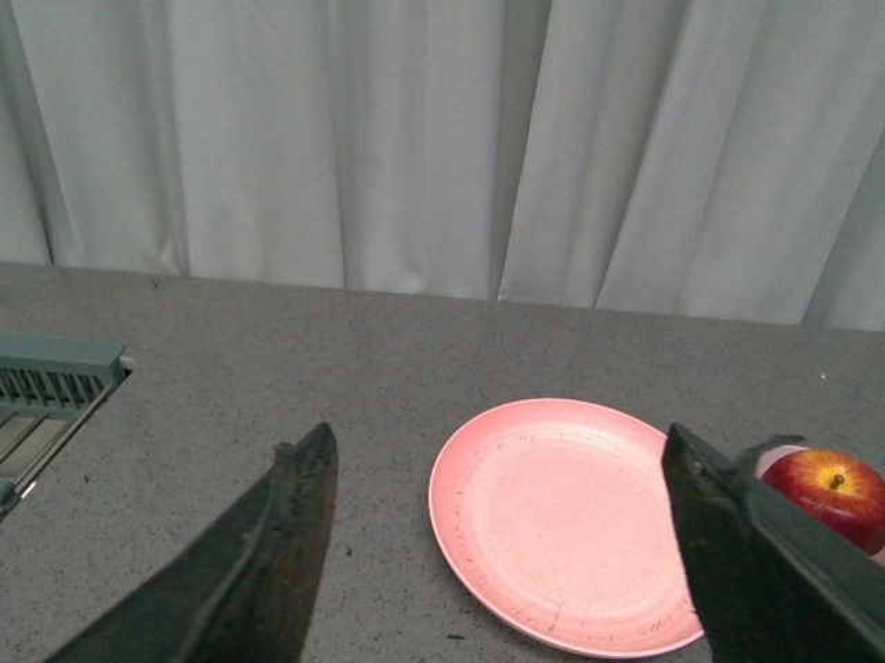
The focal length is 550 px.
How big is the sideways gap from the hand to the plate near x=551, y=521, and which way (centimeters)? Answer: right by 7.4
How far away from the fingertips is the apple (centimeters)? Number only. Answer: 38.9
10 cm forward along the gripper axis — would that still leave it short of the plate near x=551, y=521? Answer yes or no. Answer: Yes
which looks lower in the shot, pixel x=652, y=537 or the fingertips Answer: Pixel x=652, y=537
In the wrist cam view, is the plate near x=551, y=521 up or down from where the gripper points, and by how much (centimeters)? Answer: down by 26.4
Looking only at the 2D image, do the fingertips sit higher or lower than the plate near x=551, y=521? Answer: Higher
